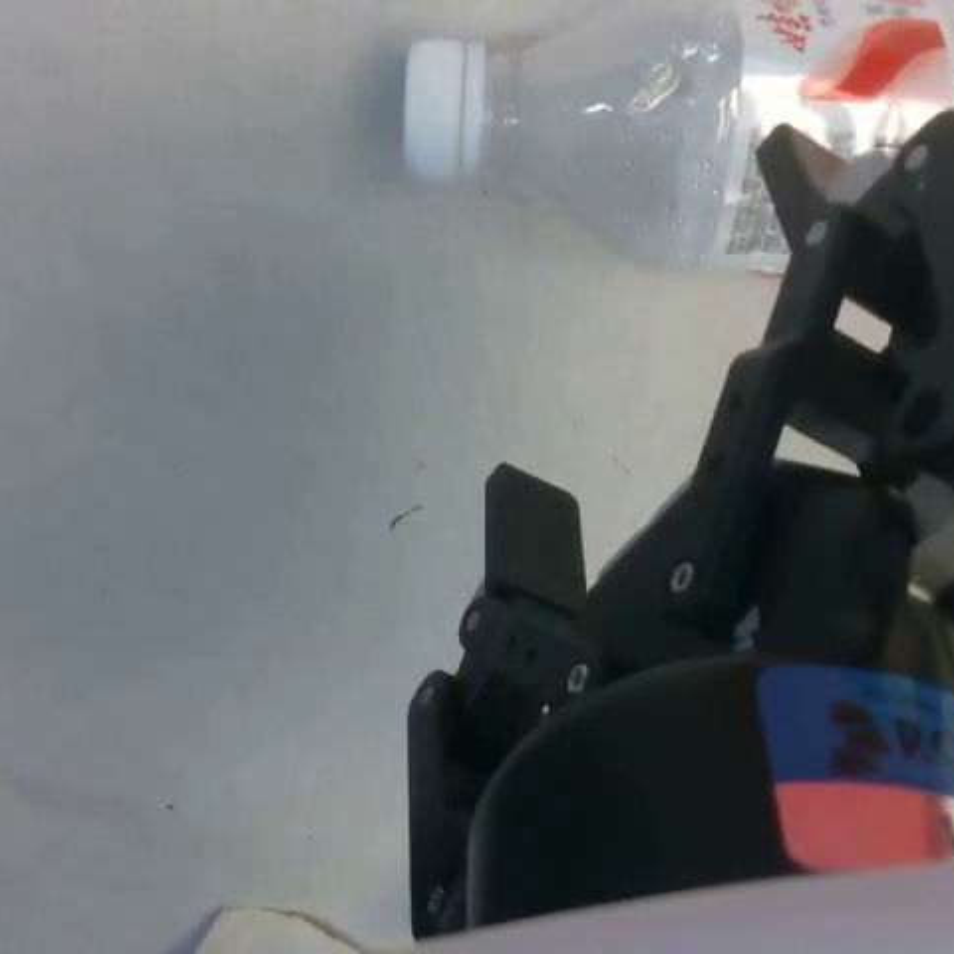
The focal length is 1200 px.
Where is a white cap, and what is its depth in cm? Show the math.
Pixel: (448, 68)
Endpoints: (444, 40), (444, 179)
Apparent size = 179 − 40 = 139 px
Real size ≈ 3.1 cm
Depth = focal length × real size ÷ apparent size = 1200 × 3.1 ÷ 139 = 26.8 cm
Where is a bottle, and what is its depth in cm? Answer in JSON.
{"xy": [629, 118], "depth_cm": 27.1}
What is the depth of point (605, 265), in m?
0.357
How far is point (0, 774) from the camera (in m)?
0.526
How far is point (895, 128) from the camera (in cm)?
26.6
